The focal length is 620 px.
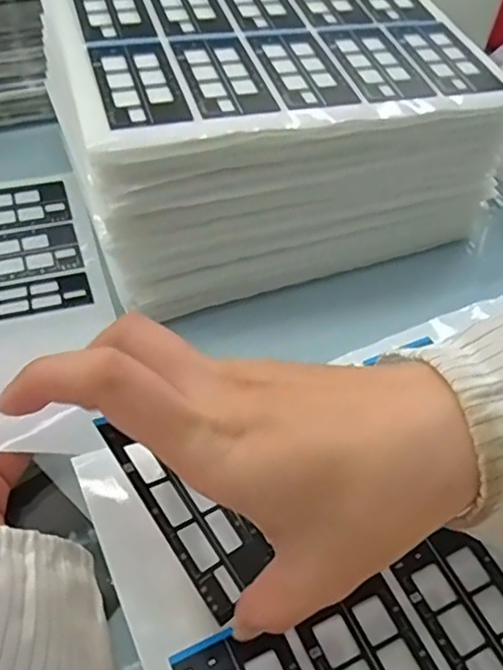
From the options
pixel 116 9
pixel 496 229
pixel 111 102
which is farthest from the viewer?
pixel 496 229

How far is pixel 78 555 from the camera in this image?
0.266 metres

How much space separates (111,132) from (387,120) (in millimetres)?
157

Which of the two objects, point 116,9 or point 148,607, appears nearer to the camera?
point 148,607

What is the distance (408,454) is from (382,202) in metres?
0.268

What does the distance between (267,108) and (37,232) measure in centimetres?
19.1

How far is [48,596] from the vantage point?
23.9 cm

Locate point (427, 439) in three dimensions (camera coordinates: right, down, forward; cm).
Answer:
(4.9, 3.0, 17.2)

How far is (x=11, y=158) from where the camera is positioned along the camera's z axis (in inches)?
19.50

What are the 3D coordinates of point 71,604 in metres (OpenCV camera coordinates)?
(-0.072, 0.109, 0.248)

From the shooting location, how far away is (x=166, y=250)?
38.0cm

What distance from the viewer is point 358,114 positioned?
0.364m

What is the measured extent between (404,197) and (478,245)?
10.6cm

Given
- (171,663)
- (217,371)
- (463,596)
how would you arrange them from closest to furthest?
(217,371), (171,663), (463,596)

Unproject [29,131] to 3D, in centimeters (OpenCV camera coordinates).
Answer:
(-18.0, -16.5, 51.3)

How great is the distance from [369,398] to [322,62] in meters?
0.285

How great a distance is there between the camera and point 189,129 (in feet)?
1.122

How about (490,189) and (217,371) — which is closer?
(217,371)

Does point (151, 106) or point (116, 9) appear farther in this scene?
point (116, 9)

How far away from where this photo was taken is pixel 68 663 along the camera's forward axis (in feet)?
0.767

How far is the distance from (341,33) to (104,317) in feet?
0.822

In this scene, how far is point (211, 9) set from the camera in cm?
43.0

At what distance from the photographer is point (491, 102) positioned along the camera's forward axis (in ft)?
1.258
